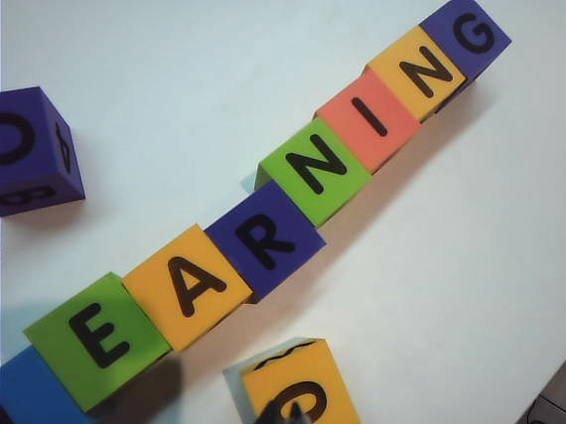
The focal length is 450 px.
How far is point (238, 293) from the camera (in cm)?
23.2
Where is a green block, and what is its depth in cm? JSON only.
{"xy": [97, 340], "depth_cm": 22.1}
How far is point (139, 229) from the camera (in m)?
0.29
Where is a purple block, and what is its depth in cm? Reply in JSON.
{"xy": [41, 178], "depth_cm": 24.4}
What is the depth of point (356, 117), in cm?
25.7
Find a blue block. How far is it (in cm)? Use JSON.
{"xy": [41, 417], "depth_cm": 21.6}
